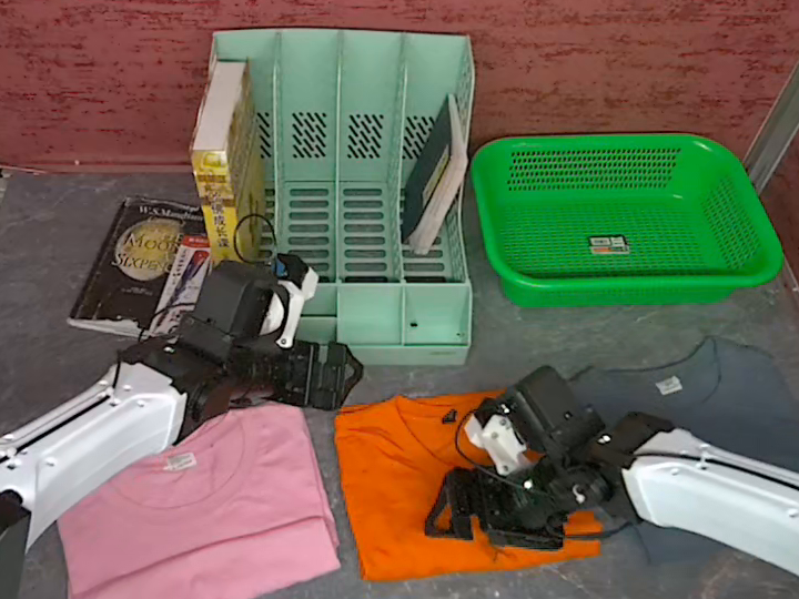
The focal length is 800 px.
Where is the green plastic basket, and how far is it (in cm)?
(563, 222), 117.1 cm
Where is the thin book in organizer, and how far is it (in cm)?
(436, 183), 103.1 cm
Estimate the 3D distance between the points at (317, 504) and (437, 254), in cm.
39.6
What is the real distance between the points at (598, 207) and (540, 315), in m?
0.217
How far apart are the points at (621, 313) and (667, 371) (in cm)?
10.7
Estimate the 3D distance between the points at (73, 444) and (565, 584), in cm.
57.8
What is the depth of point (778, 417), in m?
0.971
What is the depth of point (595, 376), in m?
1.002
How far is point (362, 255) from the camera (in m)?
1.142
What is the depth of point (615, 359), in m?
1.032
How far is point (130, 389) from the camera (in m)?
0.595
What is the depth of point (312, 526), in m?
0.864
